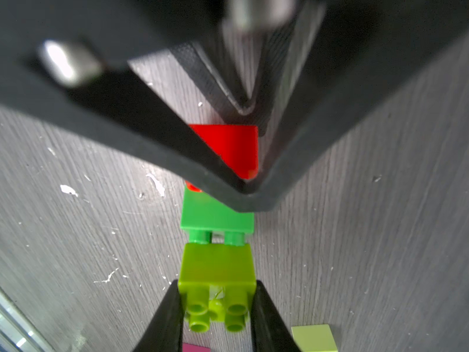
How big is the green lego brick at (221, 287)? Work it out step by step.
Physical size ≈ 3.1 cm
Opposite edges: (178, 287), (255, 288)
Apparent size = √((255 − 178)² + (288 − 287)²) = 77 px
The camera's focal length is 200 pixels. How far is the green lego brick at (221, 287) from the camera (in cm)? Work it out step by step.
Distance from the camera = focal length × physical size ÷ apparent size = 200 × 3.1 ÷ 77 = 8.1 cm
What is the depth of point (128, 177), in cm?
12.2
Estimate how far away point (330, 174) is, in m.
0.111
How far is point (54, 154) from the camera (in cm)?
11.8
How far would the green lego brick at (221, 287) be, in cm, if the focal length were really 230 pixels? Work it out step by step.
Distance from the camera = focal length × physical size ÷ apparent size = 230 × 3.1 ÷ 77 = 9.3 cm
